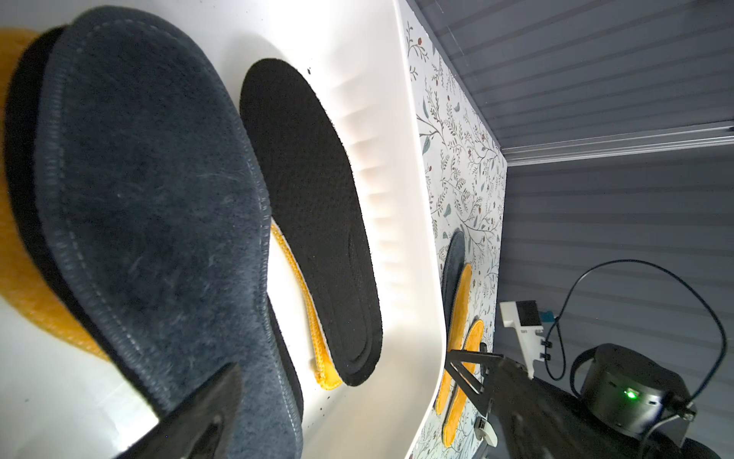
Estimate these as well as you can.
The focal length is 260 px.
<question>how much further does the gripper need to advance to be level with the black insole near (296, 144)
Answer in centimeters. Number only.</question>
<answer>11.4</answer>
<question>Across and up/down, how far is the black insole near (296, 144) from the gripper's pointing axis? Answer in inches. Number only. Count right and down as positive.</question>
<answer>-1.8, -2.3</answer>
